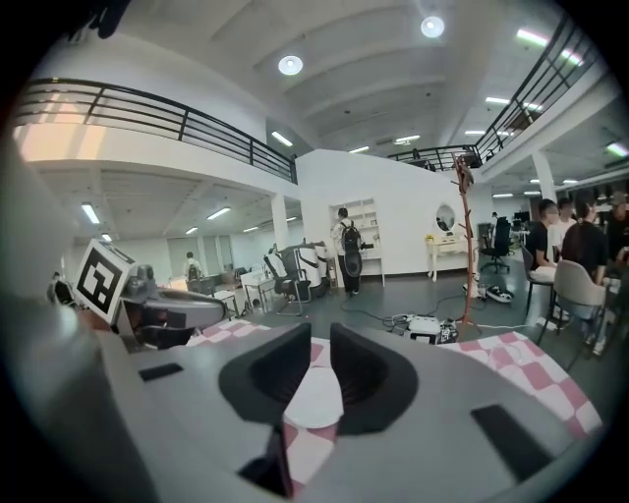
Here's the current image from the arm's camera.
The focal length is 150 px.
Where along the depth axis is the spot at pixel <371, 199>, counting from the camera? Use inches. 126.4 in.
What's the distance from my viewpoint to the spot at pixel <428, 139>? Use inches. 215.3 in.
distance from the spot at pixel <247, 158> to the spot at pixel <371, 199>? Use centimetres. 296.8 cm.
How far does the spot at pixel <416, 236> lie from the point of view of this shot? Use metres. 2.978 m.
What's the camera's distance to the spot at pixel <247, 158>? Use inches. 109.4 in.
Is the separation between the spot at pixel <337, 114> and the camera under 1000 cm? Yes.
